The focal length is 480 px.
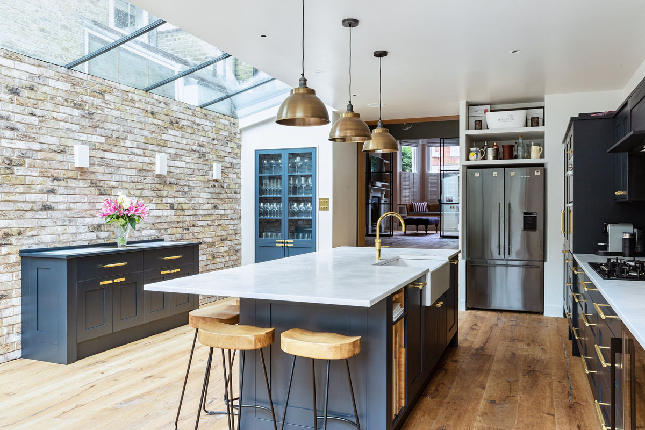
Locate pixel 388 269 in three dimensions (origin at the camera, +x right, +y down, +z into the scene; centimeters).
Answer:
(42, 34, 304)

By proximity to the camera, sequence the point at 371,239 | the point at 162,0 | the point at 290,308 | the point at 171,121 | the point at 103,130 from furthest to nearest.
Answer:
the point at 371,239
the point at 171,121
the point at 103,130
the point at 162,0
the point at 290,308

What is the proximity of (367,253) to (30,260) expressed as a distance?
9.10ft

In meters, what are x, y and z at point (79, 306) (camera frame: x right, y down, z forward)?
(-1.98, 0.74, 3.90)

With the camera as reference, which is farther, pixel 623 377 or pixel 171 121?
pixel 171 121

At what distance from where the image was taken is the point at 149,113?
5.24 meters

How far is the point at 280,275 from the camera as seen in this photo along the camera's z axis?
2742 millimetres

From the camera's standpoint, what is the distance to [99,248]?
171 inches

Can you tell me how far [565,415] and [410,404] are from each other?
96 cm

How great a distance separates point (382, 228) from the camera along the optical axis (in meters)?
12.4

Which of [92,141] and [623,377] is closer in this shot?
[623,377]

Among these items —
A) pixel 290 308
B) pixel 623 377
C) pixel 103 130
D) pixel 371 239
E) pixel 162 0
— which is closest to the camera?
pixel 623 377

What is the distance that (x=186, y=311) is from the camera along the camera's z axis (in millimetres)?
5180

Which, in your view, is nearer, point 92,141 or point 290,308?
point 290,308

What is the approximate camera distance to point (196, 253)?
17.4 ft

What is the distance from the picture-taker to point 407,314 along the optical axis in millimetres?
2725

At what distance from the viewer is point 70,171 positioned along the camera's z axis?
434 cm

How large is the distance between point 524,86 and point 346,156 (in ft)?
8.59

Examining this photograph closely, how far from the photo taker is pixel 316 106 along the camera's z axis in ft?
8.43

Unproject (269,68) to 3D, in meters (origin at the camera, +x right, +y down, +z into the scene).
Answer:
(-0.52, -1.44, 4.72)

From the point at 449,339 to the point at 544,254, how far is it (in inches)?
96.7

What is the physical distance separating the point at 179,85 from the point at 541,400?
188 inches

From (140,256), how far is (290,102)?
2.68 meters
